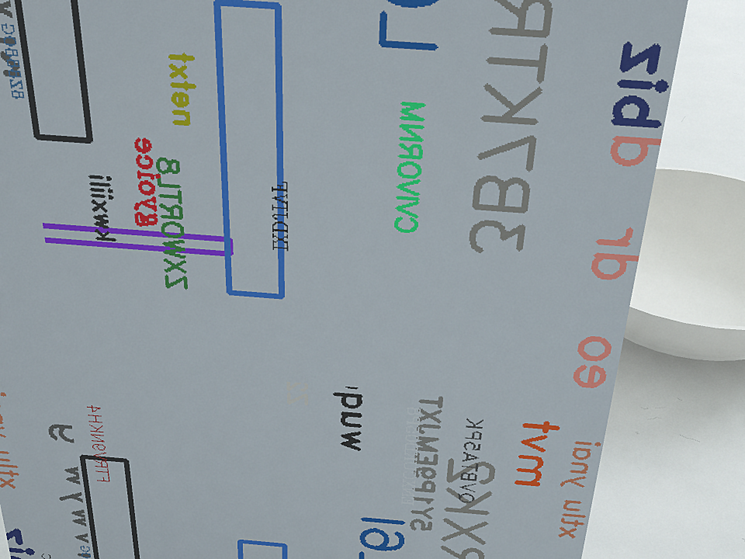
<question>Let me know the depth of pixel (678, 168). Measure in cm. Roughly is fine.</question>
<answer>66</answer>
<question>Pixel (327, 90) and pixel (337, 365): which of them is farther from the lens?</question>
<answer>pixel (337, 365)</answer>
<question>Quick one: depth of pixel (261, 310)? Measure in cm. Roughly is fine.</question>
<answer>31</answer>
